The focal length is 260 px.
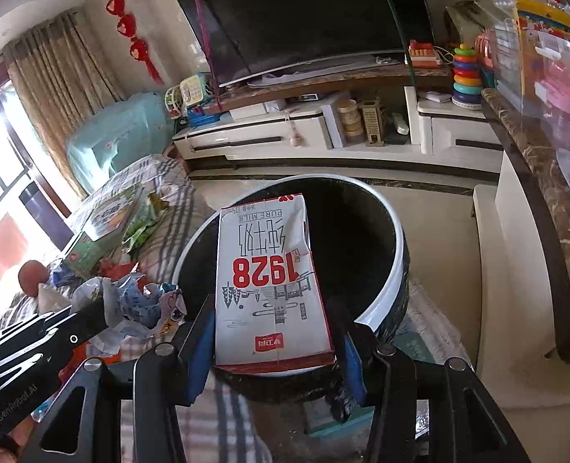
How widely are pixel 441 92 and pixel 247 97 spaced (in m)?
0.889

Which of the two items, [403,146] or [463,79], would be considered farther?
[403,146]

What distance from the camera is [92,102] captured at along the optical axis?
67.29 inches

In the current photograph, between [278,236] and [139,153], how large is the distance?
1.773m

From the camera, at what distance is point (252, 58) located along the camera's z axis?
111.8cm

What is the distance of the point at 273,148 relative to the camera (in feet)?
4.098

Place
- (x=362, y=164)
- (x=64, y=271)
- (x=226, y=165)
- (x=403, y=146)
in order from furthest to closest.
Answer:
(x=226, y=165), (x=362, y=164), (x=403, y=146), (x=64, y=271)

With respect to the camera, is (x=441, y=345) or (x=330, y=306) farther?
(x=441, y=345)

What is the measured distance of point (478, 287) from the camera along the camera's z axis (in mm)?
543

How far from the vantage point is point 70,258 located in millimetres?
226

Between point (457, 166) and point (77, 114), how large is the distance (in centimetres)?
289.0

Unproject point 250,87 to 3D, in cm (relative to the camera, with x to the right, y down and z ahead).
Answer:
(-18.4, -79.8, 123.7)

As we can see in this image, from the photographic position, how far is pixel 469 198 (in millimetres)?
778

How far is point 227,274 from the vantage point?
11.1 centimetres

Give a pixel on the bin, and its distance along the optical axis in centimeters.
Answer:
(400,248), 15.9 centimeters

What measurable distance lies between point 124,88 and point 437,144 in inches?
105.87

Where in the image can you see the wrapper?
(139, 302)

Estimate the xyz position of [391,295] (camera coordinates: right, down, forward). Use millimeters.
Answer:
(68, 40, 149)

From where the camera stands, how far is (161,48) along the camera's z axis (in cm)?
137.0
